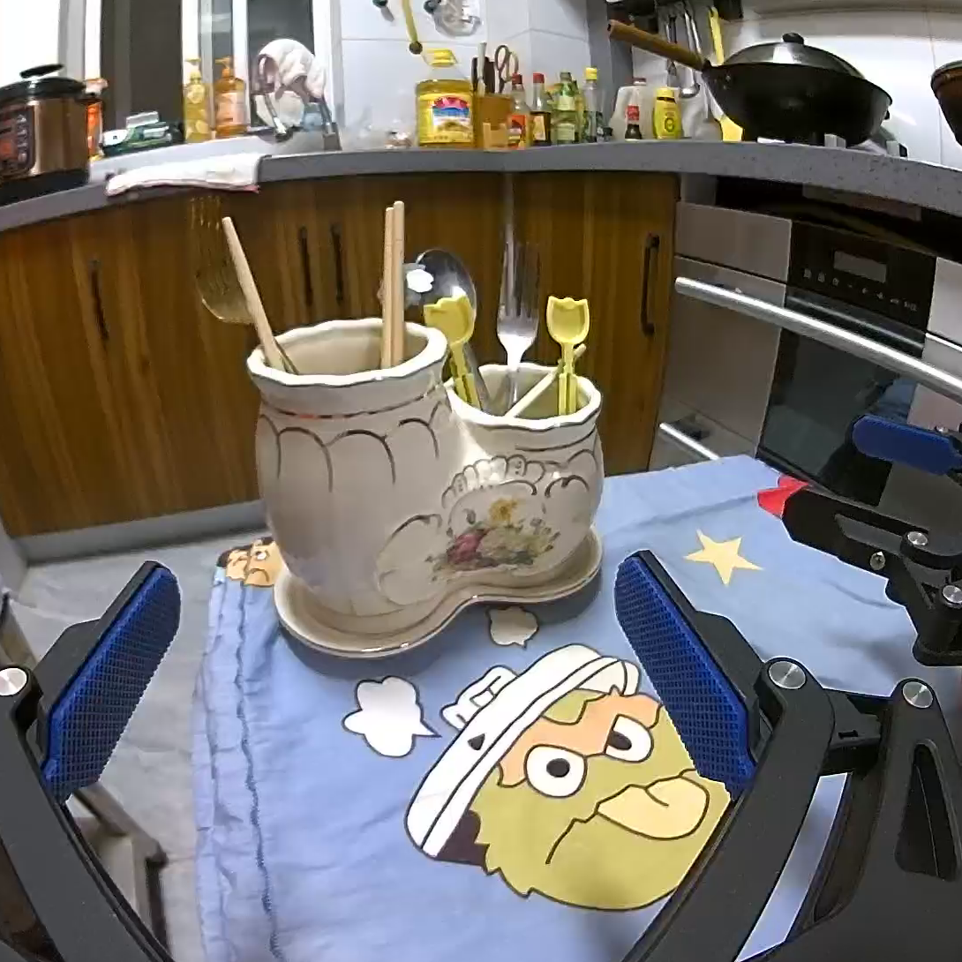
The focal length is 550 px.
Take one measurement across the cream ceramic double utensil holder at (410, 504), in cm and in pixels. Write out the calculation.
Actual span ≈ 14.6 cm
Edges: (418, 324), (447, 622)
Span in the image = √((447 - 418)² + (622 - 324)²) = 299 px
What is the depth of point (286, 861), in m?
0.151
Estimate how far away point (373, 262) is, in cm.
104.2
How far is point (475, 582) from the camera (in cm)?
27.0
